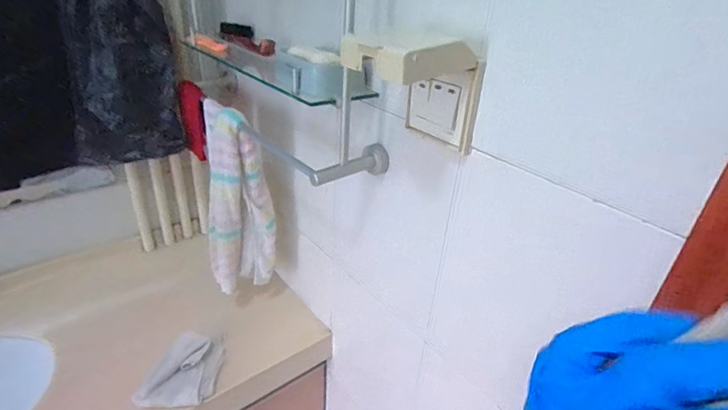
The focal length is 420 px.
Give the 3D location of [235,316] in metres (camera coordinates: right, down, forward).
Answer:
(-0.303, 0.263, 0.993)

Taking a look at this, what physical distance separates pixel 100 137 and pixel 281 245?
0.479m

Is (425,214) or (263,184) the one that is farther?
(263,184)

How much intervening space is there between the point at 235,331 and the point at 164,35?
0.667 m

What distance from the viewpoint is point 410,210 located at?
24.30 inches

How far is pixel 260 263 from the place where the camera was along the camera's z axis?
0.897 m

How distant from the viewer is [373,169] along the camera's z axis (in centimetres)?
61.3

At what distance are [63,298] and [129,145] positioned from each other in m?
0.421

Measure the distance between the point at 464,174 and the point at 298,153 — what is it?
0.419 m

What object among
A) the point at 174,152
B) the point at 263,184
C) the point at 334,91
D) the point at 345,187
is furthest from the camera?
the point at 174,152

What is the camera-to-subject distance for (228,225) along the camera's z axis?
0.845 m

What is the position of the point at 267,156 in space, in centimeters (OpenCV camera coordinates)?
(-18.8, -9.5, 82.2)

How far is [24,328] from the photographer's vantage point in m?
0.981

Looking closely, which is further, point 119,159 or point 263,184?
point 119,159

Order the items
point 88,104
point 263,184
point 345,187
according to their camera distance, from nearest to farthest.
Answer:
point 345,187, point 263,184, point 88,104

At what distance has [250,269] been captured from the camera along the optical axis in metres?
0.907

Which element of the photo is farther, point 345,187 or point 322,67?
point 345,187

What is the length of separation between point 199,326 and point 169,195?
15.59 inches

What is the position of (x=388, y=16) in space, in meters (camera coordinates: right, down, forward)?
(0.031, -0.241, 0.539)

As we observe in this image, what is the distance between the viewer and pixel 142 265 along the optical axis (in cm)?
118.1

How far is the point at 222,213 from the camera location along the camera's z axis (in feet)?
2.733

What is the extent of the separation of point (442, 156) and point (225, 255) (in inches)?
21.85

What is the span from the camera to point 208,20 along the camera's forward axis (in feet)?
3.172
